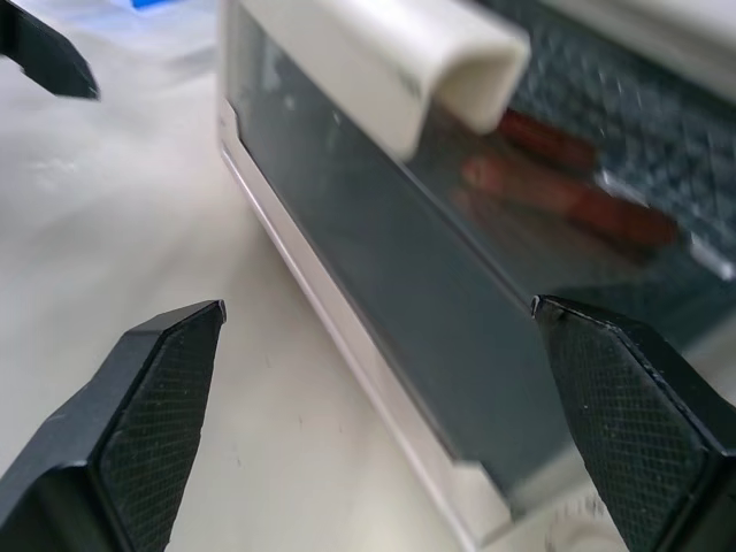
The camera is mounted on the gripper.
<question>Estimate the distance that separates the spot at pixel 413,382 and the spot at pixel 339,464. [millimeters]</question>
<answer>Estimated: 54 mm.</answer>
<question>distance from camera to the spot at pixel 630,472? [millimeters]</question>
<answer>68 mm, roughly.</answer>
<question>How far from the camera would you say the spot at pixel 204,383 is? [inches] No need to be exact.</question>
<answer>3 in or so.</answer>
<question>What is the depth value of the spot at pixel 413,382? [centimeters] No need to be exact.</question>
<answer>17 cm or so.</answer>
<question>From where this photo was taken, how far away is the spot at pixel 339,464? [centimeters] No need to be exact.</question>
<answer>It's roughly 19 cm from the lens.</answer>
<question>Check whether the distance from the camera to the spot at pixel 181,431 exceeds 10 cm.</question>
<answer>no</answer>
